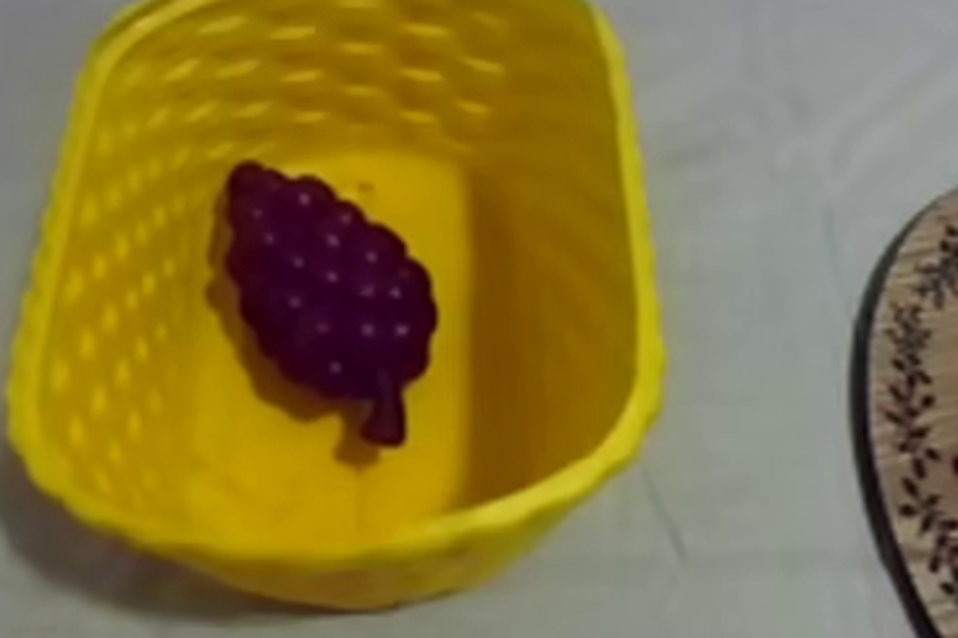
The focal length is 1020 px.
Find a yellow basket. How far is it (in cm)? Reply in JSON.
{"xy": [421, 82], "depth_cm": 39.6}
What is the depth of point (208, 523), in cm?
37.5
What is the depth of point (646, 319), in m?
0.29
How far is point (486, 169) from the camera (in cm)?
42.2
